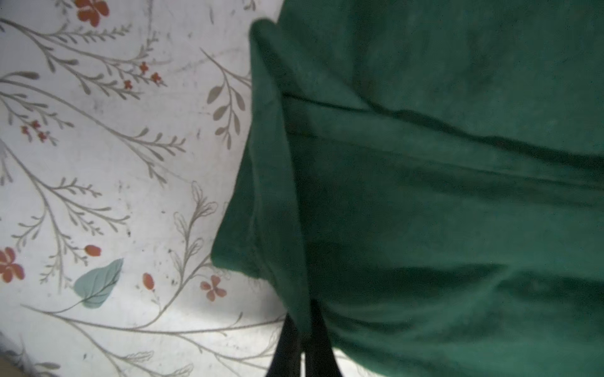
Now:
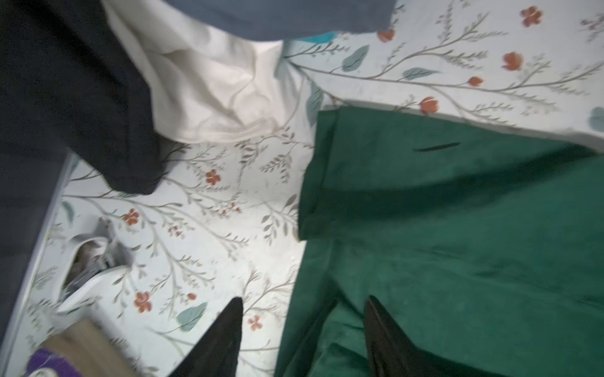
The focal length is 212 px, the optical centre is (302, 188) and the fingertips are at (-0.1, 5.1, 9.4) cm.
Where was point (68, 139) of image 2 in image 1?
out of view
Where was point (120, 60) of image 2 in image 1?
out of view
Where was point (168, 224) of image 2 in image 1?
[19, 118]
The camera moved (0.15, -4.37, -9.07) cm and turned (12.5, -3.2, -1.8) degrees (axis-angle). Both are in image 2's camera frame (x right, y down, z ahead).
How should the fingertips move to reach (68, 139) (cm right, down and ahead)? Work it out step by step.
Same point in image 1: out of view, so can't triangulate
Estimated depth ≈ 14.4 cm
Right of the camera ≈ -15.9 cm
Down from the camera ≈ -3.1 cm
Offset = (right, down, depth) - fingertips = (-15.9, -3.1, 14.4) - (-0.1, 5.1, 9.4) = (-15.8, -8.2, 5.0) cm
Between the fingers? no
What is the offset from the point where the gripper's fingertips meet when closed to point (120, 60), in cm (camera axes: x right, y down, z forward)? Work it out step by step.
Same point in image 1: out of view, so can't triangulate
Estimated depth ≈ 13.4 cm
Right of the camera ≈ -11.5 cm
Down from the camera ≈ -7.6 cm
Offset = (right, down, depth) - fingertips = (-11.5, -7.6, 13.4) - (-0.1, 5.1, 9.4) = (-11.4, -12.7, 4.0) cm
Between the fingers? no
